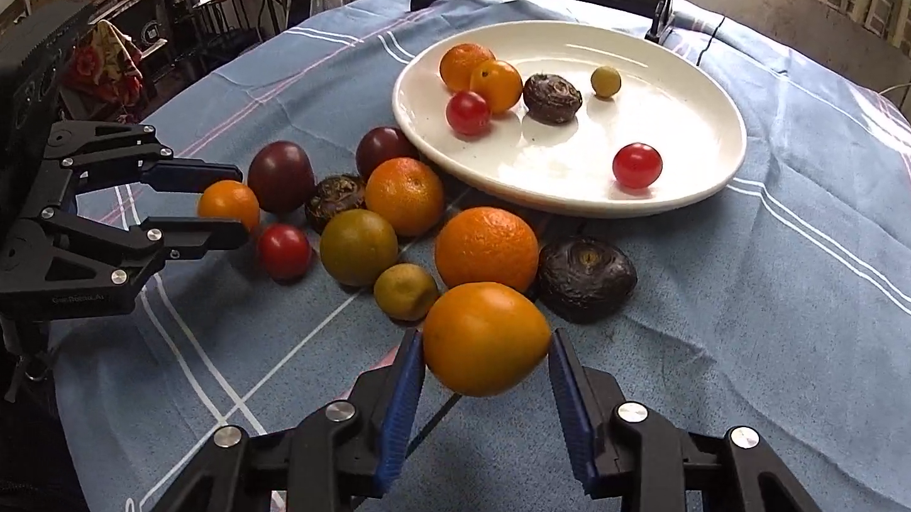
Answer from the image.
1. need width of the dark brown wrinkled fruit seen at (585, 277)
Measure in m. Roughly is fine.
~0.05 meters
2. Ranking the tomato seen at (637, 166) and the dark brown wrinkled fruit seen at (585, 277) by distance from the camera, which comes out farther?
The tomato
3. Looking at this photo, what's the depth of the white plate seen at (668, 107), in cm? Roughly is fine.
~28 centimeters
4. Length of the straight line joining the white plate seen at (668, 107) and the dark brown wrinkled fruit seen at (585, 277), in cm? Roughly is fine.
~20 centimeters
